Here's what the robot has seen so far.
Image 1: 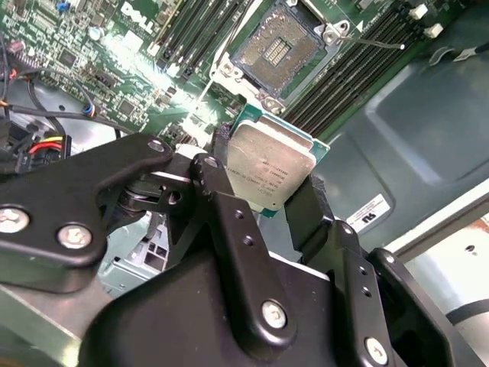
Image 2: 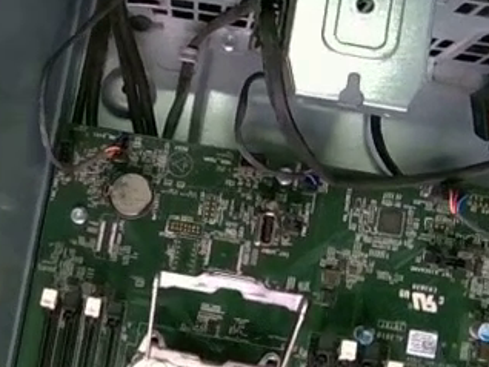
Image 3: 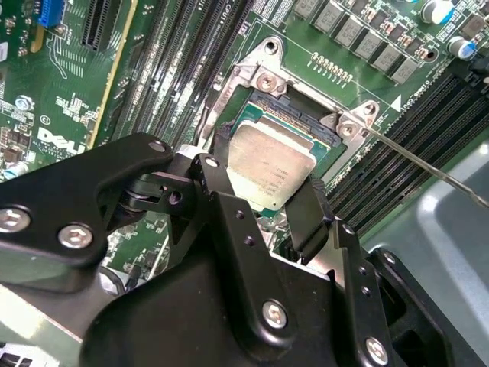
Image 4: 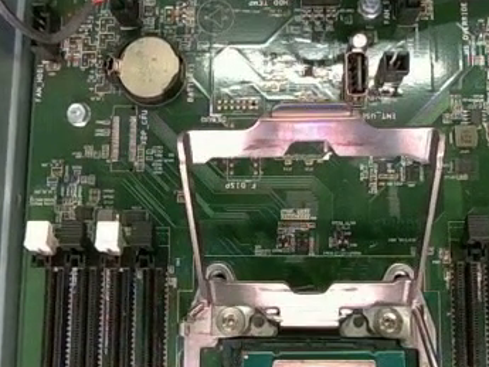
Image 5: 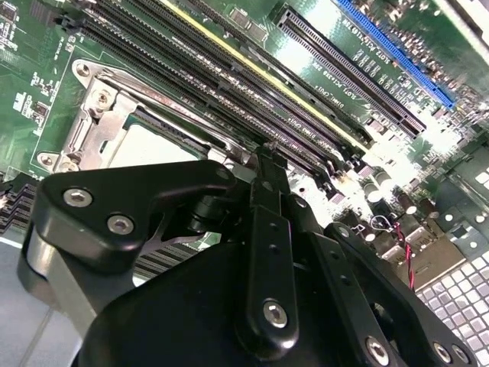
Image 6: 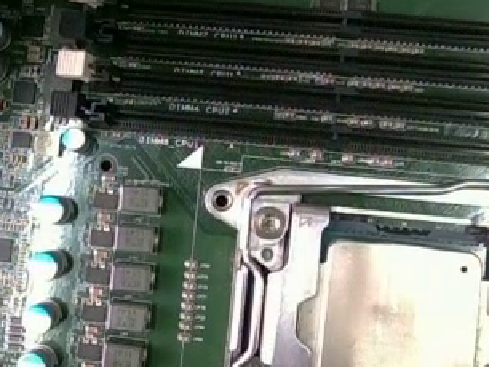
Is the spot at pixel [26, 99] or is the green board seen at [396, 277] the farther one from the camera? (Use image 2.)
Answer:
green board seen at [396, 277]
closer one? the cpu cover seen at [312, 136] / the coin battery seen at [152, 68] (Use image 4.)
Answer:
cpu cover
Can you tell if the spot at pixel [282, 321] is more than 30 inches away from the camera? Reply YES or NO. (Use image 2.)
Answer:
NO
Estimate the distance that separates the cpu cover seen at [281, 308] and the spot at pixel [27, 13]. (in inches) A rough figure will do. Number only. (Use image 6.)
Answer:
4
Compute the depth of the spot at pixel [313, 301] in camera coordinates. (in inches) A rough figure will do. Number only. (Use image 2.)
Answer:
12
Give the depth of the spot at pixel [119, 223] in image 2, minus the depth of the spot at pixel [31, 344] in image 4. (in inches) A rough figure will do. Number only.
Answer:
4
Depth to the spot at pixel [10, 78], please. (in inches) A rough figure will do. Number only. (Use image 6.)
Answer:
7
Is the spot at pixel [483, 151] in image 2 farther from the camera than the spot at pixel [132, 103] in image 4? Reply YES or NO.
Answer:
YES
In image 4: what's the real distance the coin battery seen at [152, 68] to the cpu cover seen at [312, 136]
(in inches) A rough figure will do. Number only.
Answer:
3
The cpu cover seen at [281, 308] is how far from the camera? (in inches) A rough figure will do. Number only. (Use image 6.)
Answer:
6
